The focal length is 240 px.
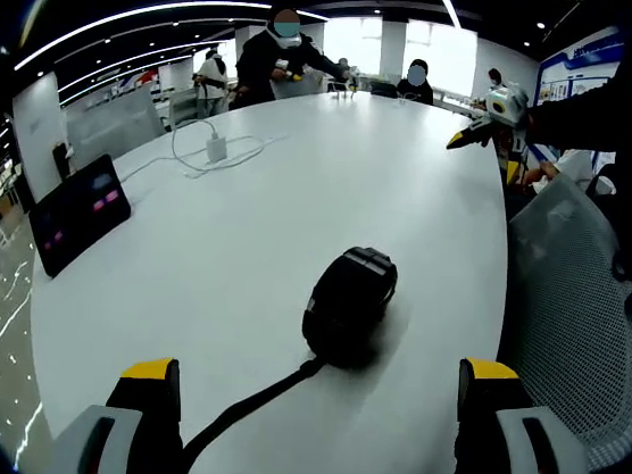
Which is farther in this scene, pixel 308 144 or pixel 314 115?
pixel 314 115

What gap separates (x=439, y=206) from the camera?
0.395m

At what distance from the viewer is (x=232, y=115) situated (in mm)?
1006

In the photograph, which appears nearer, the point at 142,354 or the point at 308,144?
the point at 142,354

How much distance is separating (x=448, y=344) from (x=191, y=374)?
0.255m

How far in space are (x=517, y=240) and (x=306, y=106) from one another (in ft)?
3.657

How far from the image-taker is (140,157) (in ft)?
2.173

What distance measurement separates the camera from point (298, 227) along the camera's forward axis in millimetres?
340

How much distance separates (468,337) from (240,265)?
27.8cm

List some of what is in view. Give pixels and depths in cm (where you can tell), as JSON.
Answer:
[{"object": "mesh chair", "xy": [578, 305]}, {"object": "case", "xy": [350, 299], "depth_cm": 14.5}]

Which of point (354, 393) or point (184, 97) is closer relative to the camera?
point (354, 393)

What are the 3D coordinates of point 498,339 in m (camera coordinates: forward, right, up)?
(0.195, 0.206, -0.113)

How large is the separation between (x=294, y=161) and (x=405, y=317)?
41.2cm

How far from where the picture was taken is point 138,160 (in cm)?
63.3

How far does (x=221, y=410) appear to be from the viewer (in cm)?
15.4

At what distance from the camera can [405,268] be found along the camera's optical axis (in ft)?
0.920

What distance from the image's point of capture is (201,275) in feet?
0.884

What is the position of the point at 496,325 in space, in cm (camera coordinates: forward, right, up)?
(20.9, 21.0, -10.1)
